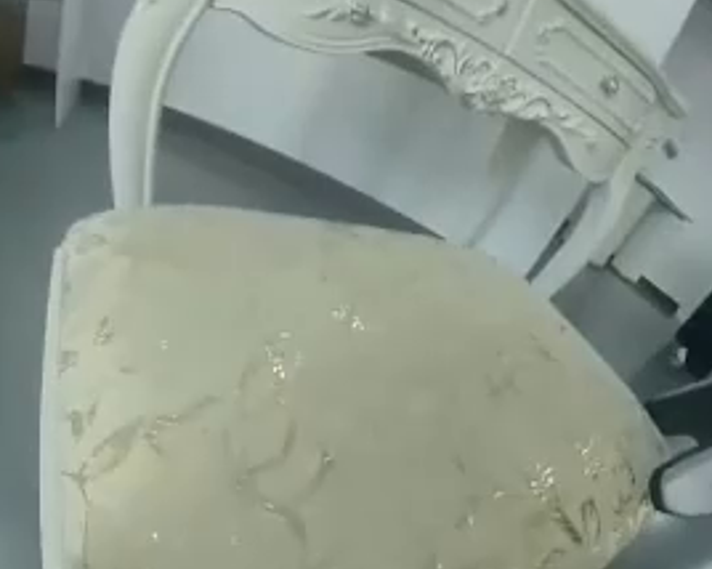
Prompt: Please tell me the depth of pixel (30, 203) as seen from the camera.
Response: Depth: 90.2 centimeters.

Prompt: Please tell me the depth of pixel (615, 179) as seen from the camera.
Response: Depth: 84.4 centimeters.

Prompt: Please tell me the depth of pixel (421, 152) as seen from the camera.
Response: Depth: 145.3 centimeters.

